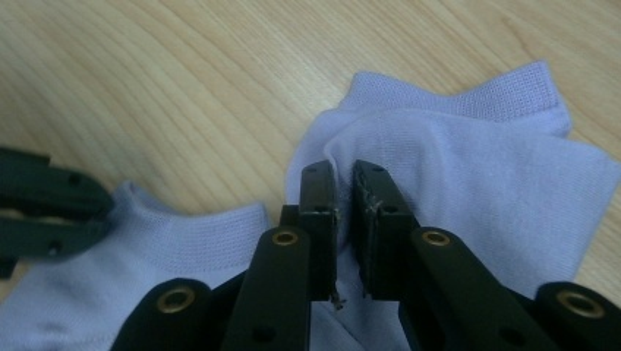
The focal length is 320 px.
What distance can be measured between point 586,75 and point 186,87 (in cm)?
16.3

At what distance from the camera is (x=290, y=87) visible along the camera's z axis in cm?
13.0

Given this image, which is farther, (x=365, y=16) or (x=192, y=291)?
(x=365, y=16)

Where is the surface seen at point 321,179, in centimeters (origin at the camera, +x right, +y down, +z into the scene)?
(0.3, 0.1, 8.4)

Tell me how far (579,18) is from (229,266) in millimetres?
174

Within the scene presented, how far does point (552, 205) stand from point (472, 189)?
0.021 m

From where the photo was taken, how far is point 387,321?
8.6cm

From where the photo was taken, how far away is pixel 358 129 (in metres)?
0.099

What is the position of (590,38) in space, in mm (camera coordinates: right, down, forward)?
(118, -57, 133)

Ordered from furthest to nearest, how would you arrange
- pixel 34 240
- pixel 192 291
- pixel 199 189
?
pixel 199 189
pixel 34 240
pixel 192 291

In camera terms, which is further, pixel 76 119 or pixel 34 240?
pixel 76 119

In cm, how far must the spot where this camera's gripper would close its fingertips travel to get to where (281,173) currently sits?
2.2

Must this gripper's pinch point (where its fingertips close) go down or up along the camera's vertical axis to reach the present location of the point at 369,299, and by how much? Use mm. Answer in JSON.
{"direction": "down", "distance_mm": 28}

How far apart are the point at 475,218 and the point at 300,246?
0.057 meters

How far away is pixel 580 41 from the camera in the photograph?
0.133 metres

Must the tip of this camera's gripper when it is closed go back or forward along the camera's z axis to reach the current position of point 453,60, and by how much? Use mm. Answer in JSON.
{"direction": "forward", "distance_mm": 19}

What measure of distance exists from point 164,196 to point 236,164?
29mm

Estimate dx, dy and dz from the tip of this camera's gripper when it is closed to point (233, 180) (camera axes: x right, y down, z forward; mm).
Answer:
(-37, -5, 6)

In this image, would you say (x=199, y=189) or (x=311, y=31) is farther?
(x=311, y=31)

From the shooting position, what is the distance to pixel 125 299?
0.090 m

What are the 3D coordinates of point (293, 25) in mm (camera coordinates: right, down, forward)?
(-7, -66, 140)

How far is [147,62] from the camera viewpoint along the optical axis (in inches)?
5.38

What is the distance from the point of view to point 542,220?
0.088m

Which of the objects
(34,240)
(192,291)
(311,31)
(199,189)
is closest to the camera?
(192,291)

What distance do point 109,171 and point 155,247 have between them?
0.160 ft

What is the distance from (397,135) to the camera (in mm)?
97

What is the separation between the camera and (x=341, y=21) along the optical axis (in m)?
0.140
